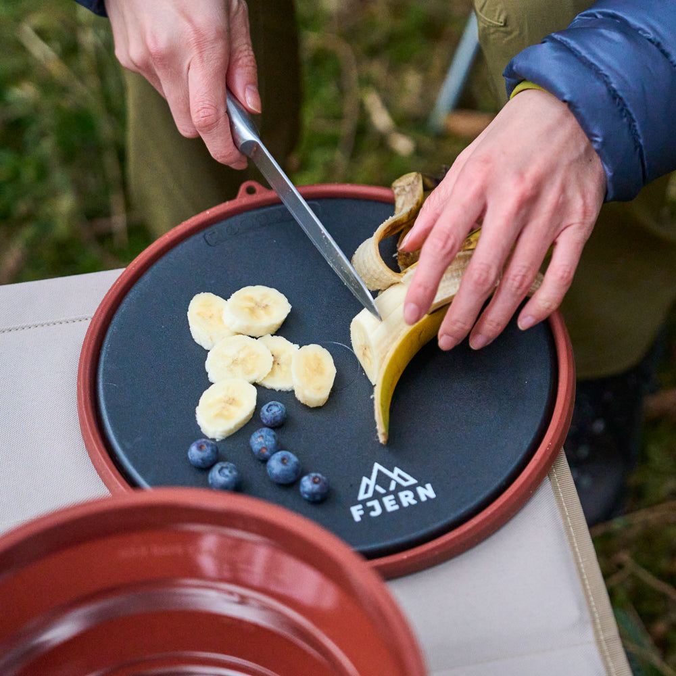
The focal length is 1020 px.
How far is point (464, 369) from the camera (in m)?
0.509
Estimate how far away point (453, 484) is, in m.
0.473
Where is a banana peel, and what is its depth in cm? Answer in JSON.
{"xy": [400, 364], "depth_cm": 49.5}
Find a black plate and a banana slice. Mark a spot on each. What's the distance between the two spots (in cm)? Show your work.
Black plate: at (337, 437), depth ≈ 48.5 cm
Banana slice: at (255, 310), depth ≈ 51.6 cm
Gap across the image ≈ 7.4 cm
Depth gap = 51.6 - 48.5 = 3.1 cm
Distance = sqrt(gap across the image^2 + depth gap^2) = sqrt(7.4^2 + 3.1^2) = 8.0 cm
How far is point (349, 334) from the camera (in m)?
0.518
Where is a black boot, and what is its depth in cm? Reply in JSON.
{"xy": [607, 437], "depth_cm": 72.2}
